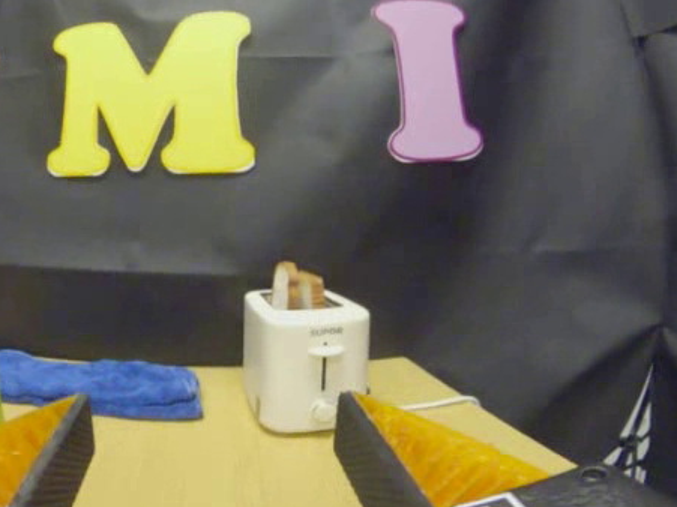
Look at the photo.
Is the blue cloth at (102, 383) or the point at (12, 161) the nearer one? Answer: the blue cloth at (102, 383)
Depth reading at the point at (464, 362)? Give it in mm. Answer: roughly 765 mm
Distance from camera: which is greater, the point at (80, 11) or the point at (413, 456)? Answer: the point at (80, 11)
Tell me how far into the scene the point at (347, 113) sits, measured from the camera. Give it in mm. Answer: roughly 737 mm
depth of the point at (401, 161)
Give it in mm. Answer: roughly 741 mm
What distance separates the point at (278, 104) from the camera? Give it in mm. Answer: roughly 734 mm
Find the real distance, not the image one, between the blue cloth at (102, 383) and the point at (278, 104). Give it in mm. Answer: roughly 554 mm
